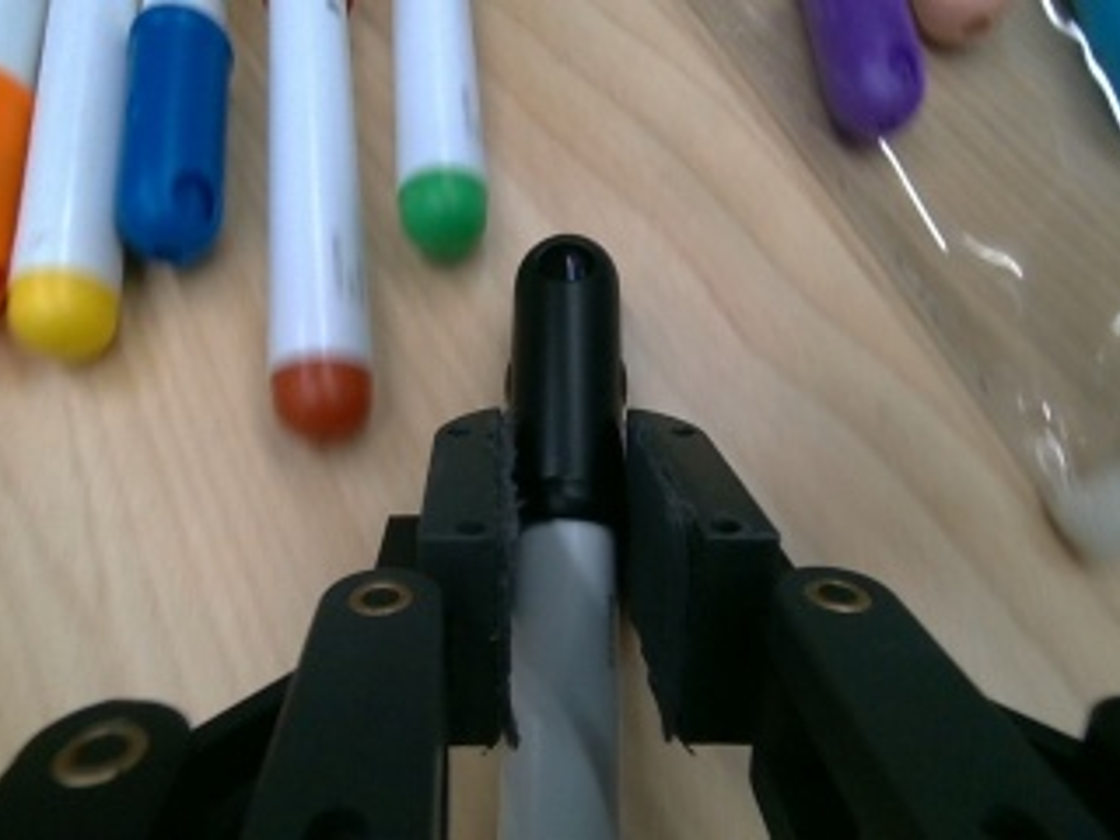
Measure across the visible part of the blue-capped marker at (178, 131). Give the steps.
Real size ~ 1.5 cm
Edges: (127, 129), (221, 134)
Size in pixels = sqrt((221 - 127)**2 + (134 - 129)**2) = 94 px
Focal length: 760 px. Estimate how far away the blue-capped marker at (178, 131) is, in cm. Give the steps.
Depth = focal length * real size / size in pixels = 760 * 1.5 / 94 = 12.1 cm
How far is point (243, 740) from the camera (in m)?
0.061
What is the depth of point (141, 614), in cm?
10.7
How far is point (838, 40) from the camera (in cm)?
13.7
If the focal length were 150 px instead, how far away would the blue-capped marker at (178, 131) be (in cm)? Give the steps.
Depth = focal length * real size / size in pixels = 150 * 1.5 / 94 = 2.4 cm
